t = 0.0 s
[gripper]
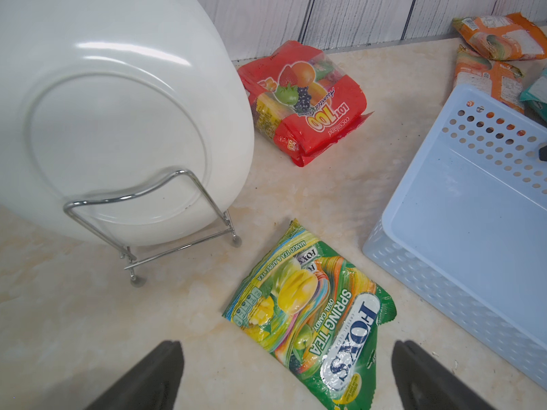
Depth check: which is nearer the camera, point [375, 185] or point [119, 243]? Point [119, 243]
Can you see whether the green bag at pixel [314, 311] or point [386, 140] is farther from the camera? Point [386, 140]
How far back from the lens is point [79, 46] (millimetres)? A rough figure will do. Approximately 127 mm
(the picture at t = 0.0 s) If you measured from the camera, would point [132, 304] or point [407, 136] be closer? Point [132, 304]
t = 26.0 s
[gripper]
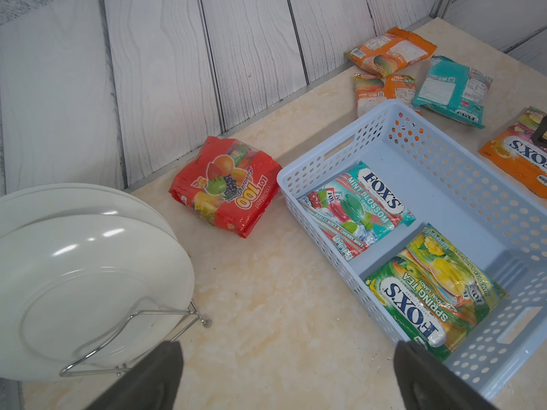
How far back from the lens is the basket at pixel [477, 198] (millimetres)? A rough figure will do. Approximately 337 mm
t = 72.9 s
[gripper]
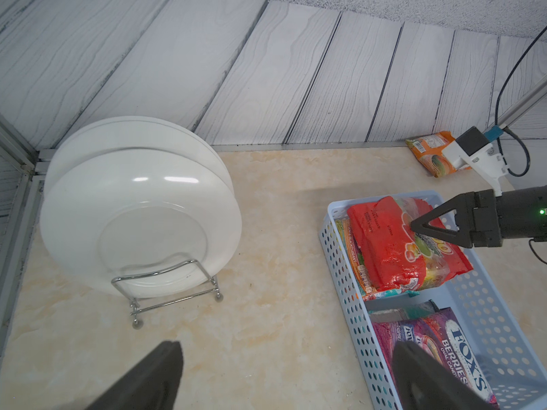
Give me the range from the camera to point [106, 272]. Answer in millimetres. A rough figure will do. Approximately 254 mm
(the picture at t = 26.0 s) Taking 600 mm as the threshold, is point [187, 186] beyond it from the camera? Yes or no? No
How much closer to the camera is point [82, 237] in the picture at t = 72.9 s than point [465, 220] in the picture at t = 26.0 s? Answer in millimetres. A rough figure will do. 138 mm
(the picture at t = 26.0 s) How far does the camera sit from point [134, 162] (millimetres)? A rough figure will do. Approximately 450 mm
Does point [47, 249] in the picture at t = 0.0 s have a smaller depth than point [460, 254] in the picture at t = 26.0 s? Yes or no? Yes
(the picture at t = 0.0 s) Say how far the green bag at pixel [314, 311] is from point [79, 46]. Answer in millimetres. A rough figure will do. Approximately 260 mm
